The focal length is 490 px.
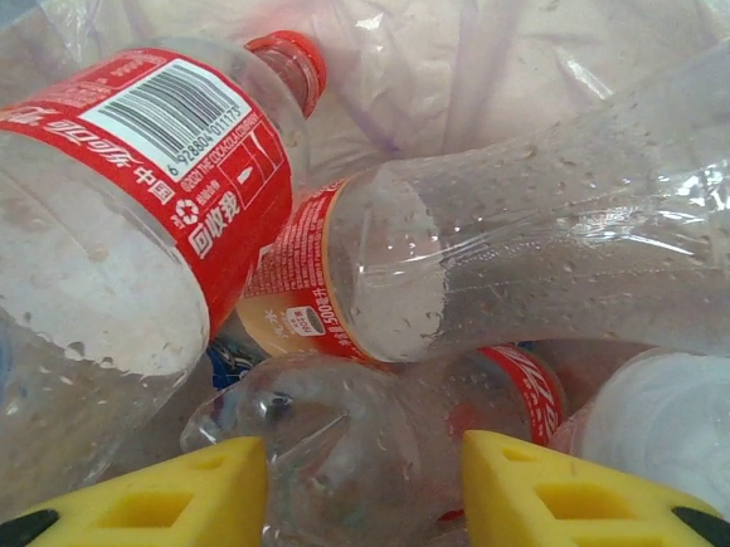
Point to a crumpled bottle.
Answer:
(332, 423)

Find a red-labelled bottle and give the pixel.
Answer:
(144, 184)

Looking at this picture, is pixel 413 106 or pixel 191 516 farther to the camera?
pixel 413 106

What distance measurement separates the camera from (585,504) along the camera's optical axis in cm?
7.2

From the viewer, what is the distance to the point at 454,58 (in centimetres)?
18.0

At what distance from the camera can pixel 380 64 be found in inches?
7.39

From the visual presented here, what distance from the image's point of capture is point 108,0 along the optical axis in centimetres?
15.1

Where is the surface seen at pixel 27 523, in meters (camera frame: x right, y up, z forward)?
(-0.042, -0.031, 0.060)

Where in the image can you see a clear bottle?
(559, 258)

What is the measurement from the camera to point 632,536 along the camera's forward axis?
0.06 m

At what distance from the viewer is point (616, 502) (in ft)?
0.22

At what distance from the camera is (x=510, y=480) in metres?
0.07

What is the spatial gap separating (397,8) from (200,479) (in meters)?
0.16

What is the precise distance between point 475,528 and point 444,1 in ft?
0.52

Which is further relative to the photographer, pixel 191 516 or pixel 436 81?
pixel 436 81

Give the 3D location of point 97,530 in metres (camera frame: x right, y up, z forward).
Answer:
(-0.033, -0.032, 0.060)

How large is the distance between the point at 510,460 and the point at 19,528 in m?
0.07

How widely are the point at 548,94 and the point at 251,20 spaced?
0.356ft

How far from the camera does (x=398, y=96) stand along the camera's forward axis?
0.647ft

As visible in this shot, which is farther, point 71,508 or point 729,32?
point 729,32
